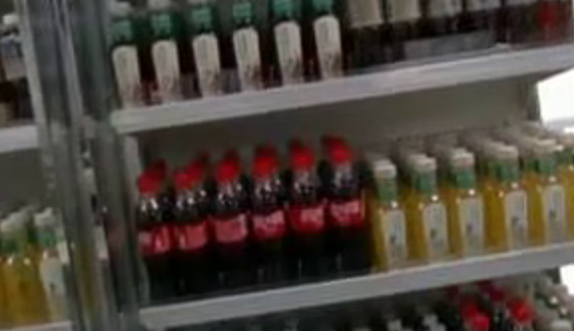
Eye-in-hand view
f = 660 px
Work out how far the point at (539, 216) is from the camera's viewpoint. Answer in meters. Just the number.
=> 1.21
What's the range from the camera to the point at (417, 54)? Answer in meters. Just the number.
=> 1.24
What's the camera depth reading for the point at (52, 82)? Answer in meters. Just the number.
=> 1.07
